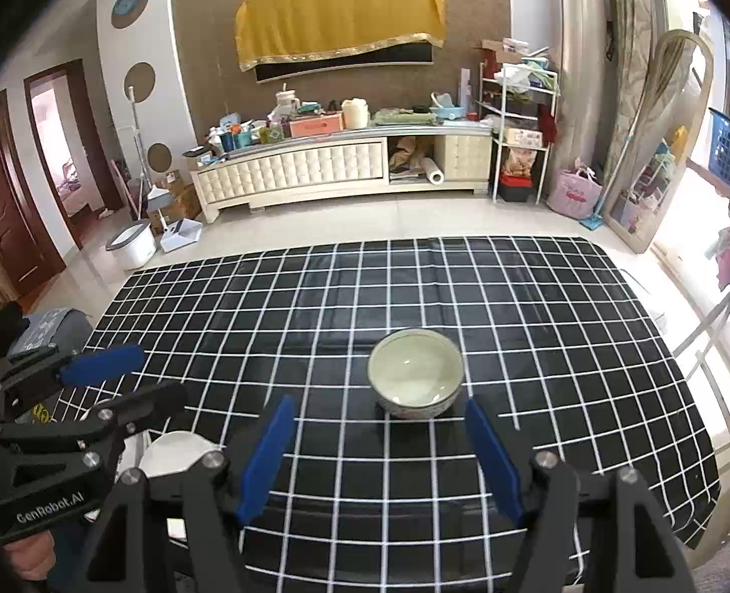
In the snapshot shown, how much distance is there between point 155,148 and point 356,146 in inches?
59.80

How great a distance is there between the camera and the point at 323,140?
1456 millimetres

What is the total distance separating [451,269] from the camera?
0.52 metres

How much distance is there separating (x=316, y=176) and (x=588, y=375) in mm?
1611

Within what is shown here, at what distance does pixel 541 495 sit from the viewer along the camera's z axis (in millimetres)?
57

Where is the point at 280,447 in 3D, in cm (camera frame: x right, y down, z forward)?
(-3.0, 5.2, 9.5)

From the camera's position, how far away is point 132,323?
50.5 centimetres

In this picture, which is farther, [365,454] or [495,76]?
[495,76]

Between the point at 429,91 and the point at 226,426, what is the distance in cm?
193.5

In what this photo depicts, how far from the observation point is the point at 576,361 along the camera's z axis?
1.163 ft

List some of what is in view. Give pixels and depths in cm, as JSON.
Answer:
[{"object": "greenish bowl", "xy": [414, 372], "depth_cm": 36.4}]

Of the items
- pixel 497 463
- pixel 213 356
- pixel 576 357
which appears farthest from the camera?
pixel 213 356

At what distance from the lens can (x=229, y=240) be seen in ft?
5.12

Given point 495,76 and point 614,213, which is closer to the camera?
point 495,76

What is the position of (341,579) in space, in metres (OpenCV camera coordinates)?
(-0.027, 0.270, 0.201)

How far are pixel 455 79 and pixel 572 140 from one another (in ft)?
2.56

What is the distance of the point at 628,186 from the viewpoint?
4.314ft

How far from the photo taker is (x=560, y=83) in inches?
44.61
